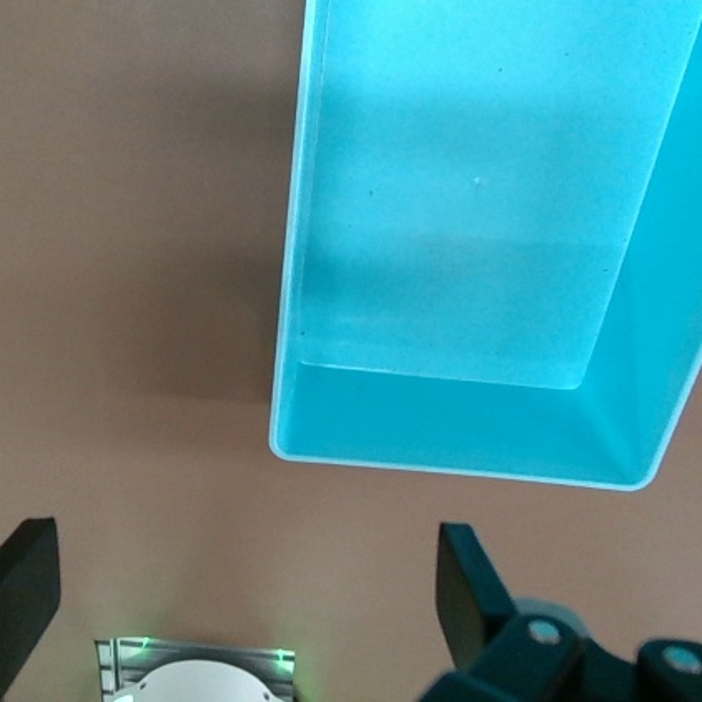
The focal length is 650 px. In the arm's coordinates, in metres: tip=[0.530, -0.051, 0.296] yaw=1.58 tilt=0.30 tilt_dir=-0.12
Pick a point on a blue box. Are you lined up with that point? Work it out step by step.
Blue box: pixel (556, 98)
Going straight down, the gripper lands at: (286, 272)
Error right in the image: about 0.165 m
Error up in the image: about 0.076 m
Image right, in the arm's axes = (cos(yaw), sin(yaw)) = (cos(1.58), sin(1.58)) = (-0.009, 1.000)
Image up, in the arm's axes = (-sin(yaw), cos(yaw)) = (-1.000, -0.009)
Move = error right * image right + error up * image up = 0.165 * (-0.009, 1.000) + 0.076 * (-1.000, -0.009) = (-0.077, 0.164) m
New position = tip + move = (0.530, -0.051) + (-0.077, 0.164) = (0.453, 0.113) m
Length of the move = sqrt((-0.077)^2 + 0.164^2) = 0.181 m
Lined up (within 0.02 m)? 0.181 >= 0.02, so no
